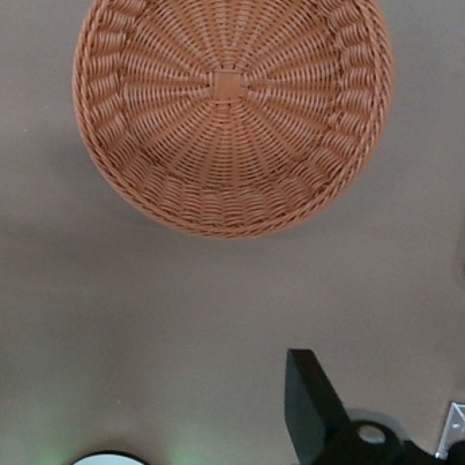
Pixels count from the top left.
The forward distance from the fingertips along the approach axis to the basket near (232, 76) is thirty-eight centimetres.
The arm's lateral step to align the jaws with the basket near (232, 76) is seven centimetres to the right.
